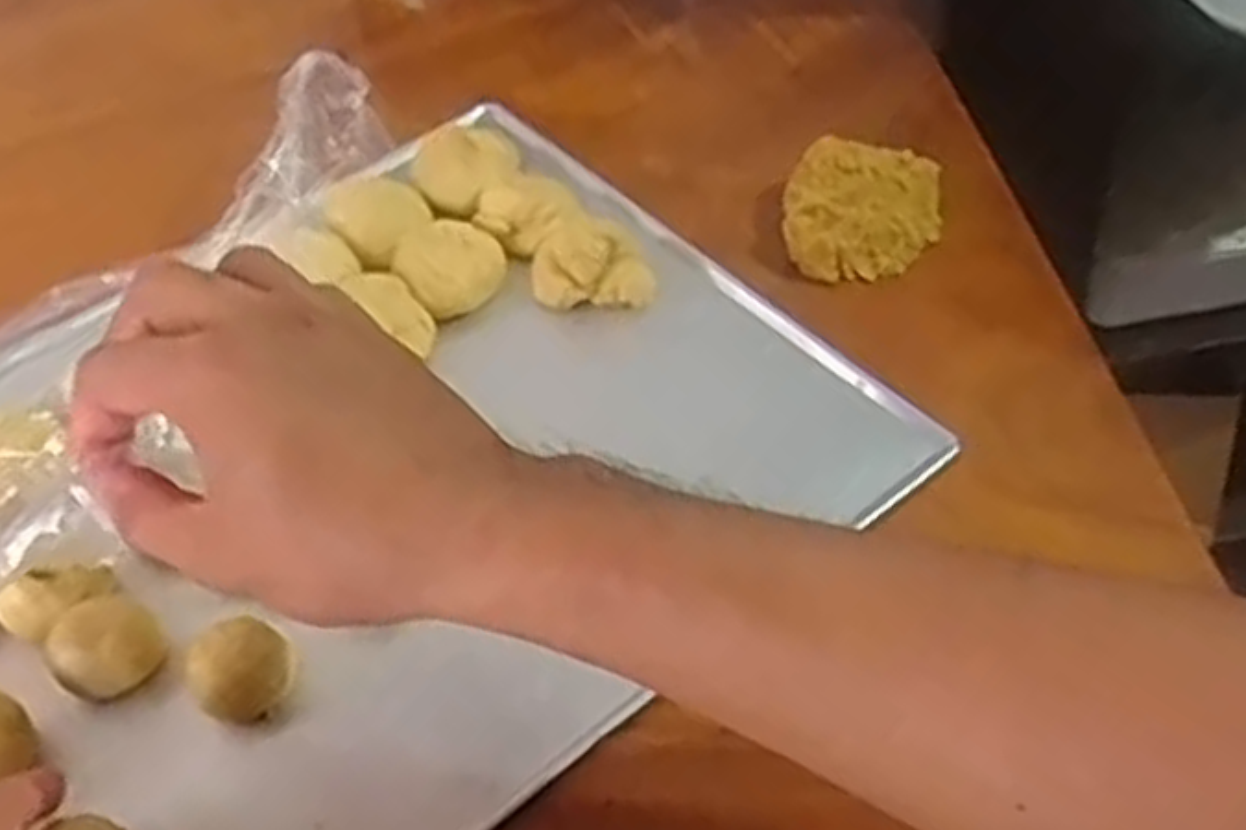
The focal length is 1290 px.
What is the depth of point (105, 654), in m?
0.447
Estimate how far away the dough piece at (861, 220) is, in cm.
60.9
